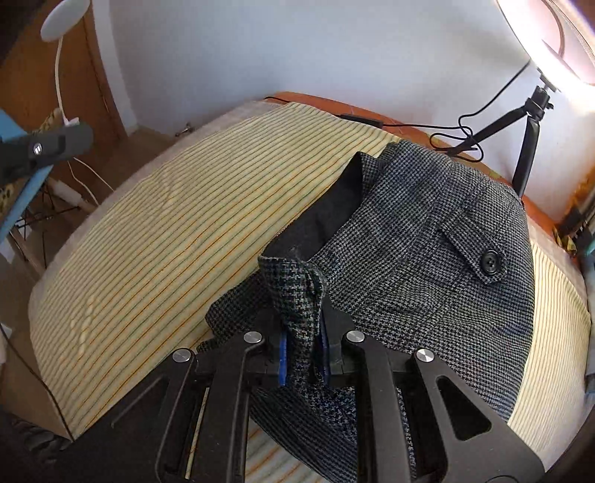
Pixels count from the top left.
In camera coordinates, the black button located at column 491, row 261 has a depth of 12.7 cm.
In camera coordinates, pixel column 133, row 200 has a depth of 22.6 cm.
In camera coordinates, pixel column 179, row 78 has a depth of 58.9 cm.
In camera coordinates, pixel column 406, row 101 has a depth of 31.4 cm.
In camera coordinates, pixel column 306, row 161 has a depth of 25.5 cm.
